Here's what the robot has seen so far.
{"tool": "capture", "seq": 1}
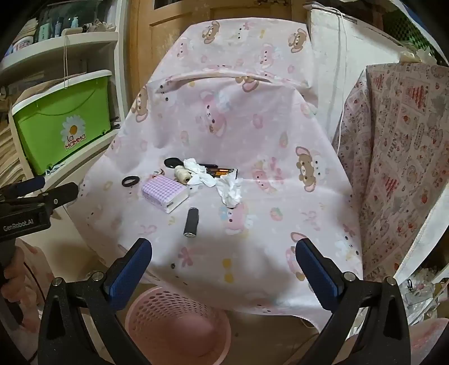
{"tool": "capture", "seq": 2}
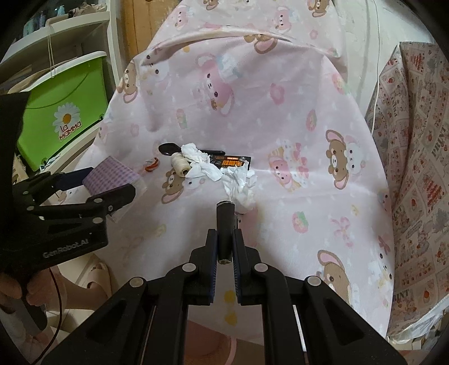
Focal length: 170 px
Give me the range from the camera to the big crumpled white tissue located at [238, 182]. 19.1cm
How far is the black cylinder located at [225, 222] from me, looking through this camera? 13.0cm
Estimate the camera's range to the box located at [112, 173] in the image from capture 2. 15.9cm
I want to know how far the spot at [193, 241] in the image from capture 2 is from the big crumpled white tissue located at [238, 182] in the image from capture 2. 8.4cm
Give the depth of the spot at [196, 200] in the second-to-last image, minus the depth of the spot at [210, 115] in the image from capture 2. 7.5cm
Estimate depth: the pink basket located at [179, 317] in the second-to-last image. 44.6cm
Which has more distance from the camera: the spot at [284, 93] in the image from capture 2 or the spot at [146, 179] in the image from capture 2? the spot at [146, 179] in the image from capture 2
